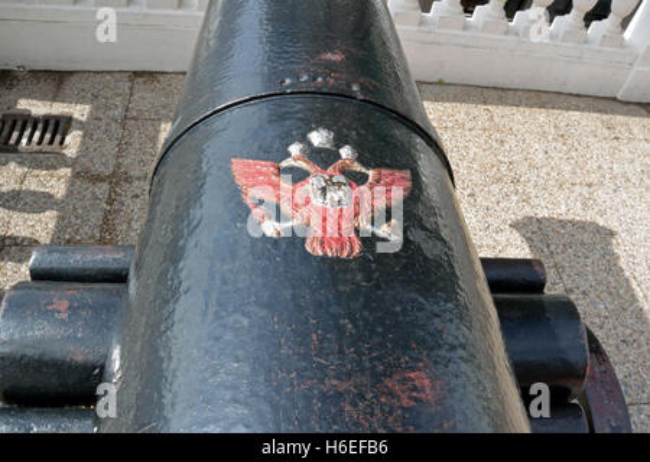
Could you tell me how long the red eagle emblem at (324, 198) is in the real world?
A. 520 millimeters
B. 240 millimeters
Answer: B
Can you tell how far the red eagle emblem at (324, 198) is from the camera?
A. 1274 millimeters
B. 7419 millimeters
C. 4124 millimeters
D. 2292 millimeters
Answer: A
